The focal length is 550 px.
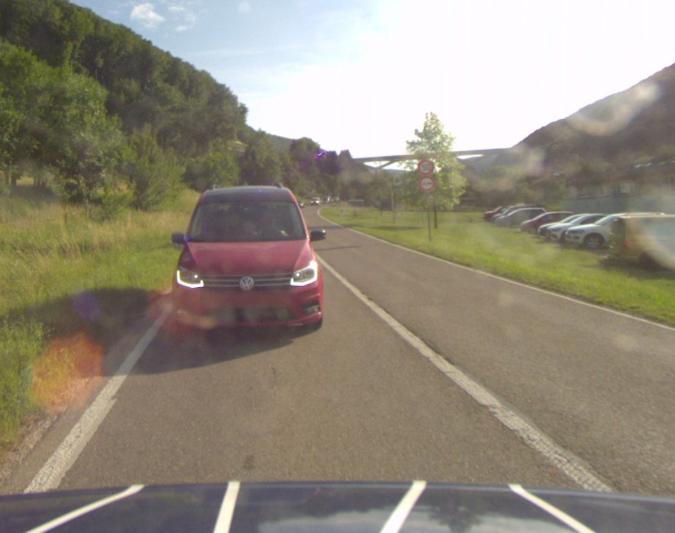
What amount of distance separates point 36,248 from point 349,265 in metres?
8.75

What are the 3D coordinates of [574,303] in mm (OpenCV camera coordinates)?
(3553, 517, 9562)

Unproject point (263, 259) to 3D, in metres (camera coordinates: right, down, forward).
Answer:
(-0.92, -0.08, 6.46)

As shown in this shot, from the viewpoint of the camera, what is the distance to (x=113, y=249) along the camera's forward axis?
50.2 ft

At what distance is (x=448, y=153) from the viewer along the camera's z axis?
3840 centimetres

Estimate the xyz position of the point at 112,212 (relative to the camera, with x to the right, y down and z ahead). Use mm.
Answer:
(-10410, -2379, 23601)

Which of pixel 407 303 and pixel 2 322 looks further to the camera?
pixel 407 303

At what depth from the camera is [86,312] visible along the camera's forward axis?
7160 millimetres

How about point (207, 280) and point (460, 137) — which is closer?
point (207, 280)

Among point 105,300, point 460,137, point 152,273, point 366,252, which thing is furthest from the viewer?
point 460,137

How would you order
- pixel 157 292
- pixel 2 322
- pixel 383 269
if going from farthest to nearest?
pixel 383 269, pixel 157 292, pixel 2 322

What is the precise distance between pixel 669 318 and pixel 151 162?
3125 cm

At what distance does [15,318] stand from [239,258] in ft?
12.0

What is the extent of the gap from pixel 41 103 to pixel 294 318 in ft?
89.5

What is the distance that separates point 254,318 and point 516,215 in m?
48.8

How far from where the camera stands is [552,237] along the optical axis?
3391 cm

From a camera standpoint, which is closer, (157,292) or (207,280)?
(207,280)

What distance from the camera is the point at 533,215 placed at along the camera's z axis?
51289 millimetres

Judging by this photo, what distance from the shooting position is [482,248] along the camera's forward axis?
884 inches

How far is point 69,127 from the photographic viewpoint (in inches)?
881

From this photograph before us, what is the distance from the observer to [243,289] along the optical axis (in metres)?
5.78

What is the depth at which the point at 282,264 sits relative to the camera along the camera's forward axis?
6433 mm

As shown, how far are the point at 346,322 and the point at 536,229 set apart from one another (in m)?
36.7
